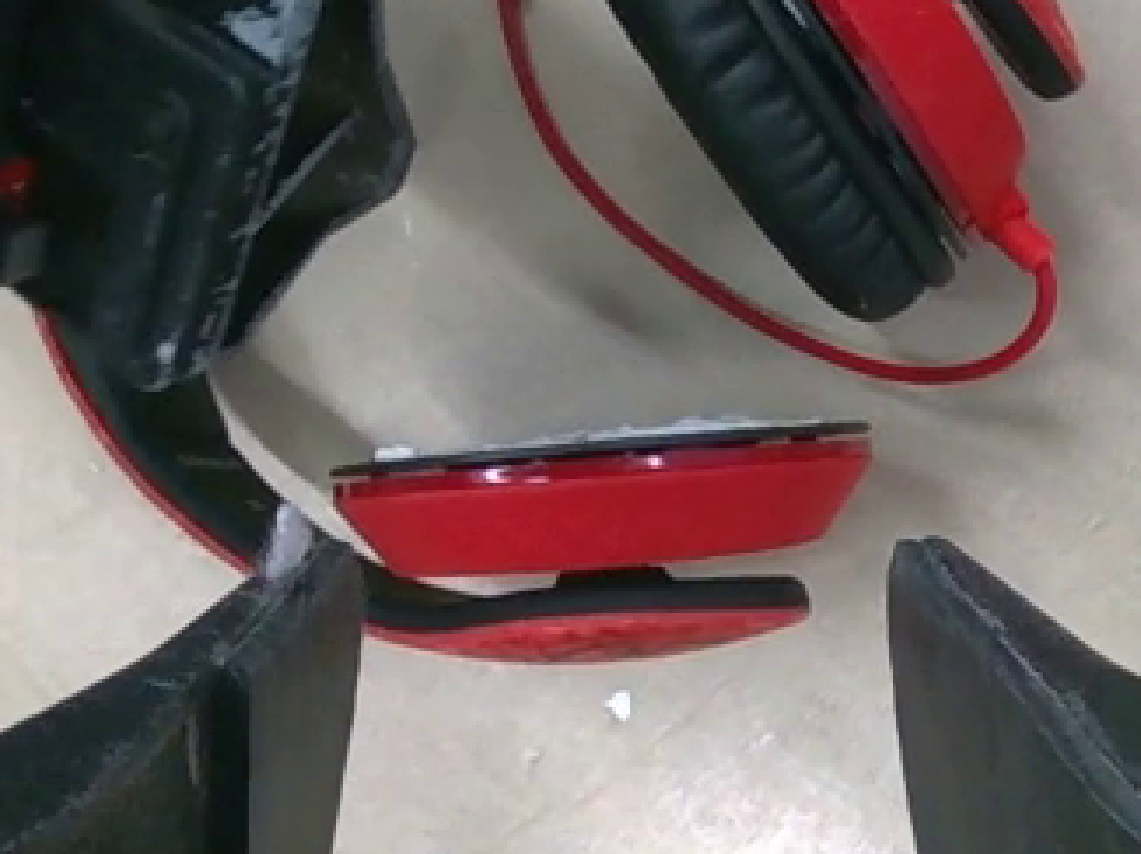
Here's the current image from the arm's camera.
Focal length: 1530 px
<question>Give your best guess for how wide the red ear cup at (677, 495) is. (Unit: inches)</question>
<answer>0.8 in</answer>
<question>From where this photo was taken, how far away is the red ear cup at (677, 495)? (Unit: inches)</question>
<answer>8.4 in</answer>
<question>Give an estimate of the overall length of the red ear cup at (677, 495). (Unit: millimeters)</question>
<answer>75 mm</answer>
